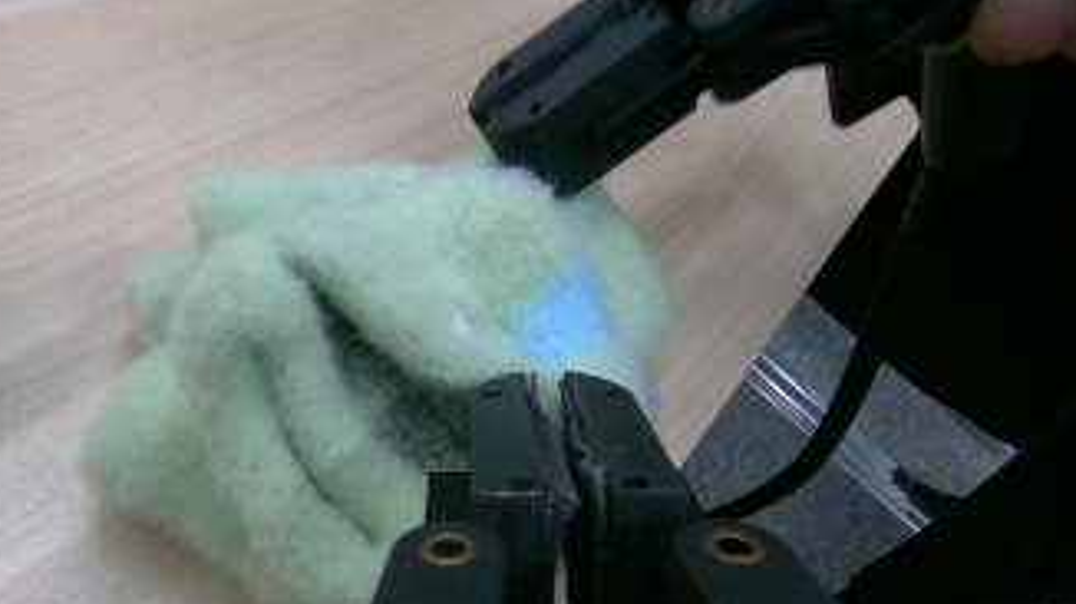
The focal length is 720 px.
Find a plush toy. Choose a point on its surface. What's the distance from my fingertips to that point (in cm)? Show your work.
Where the fingertips would meet: pixel (549, 430), depth: about 11.4 cm
Plush toy: pixel (335, 368), depth: about 11.8 cm
Forward = object depth - fingertip depth = 11.8 - 11.4 = 0.4 cm
Right of the fingertips: about -3.5 cm
Down from the fingertips: about -1.0 cm
Total distance = sqrt(forward^2 + right^2 + down^2) = sqrt(0.4^2 + (-3.5)^2 + (-1.0)^2) = 3.7 cm
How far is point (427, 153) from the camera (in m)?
0.20
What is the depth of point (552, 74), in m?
0.14
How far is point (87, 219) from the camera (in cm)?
15.1
